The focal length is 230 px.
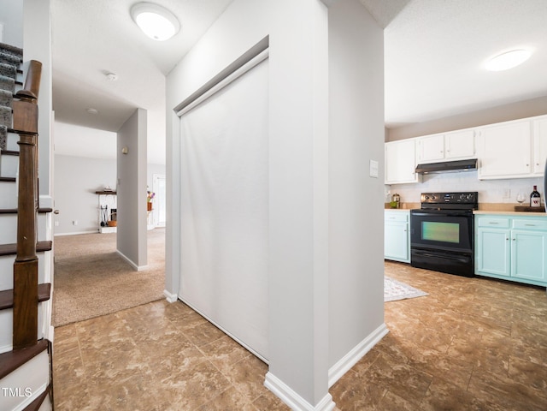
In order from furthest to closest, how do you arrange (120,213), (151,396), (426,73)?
(120,213)
(426,73)
(151,396)

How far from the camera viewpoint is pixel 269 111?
52.4 inches

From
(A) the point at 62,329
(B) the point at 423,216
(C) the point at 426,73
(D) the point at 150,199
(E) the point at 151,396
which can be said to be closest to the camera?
(E) the point at 151,396

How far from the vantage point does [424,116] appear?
4027 millimetres

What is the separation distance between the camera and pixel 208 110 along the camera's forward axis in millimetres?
2098

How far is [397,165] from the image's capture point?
4.32 metres

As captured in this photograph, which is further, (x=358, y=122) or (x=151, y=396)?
(x=358, y=122)

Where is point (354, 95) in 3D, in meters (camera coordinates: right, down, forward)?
(0.54, -0.74, 1.56)

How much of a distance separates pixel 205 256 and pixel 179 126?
146 cm

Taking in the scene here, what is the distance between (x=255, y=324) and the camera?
5.29 feet

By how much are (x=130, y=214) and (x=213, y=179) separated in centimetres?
284

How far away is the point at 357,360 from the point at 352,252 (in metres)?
0.72

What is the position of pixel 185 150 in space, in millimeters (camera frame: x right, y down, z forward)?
(-919, -578, 2436)

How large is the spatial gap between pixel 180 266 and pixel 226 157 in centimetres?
141

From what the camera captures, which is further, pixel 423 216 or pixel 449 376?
pixel 423 216

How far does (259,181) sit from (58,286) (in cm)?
315

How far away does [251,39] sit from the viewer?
149 cm

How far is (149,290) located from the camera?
2811 millimetres

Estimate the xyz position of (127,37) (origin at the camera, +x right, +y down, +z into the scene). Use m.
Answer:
(-1.32, -1.52, 2.10)

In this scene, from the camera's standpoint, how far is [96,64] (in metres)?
2.53

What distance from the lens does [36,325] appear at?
108 centimetres

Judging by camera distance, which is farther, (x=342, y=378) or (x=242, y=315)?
(x=242, y=315)

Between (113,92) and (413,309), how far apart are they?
447 centimetres
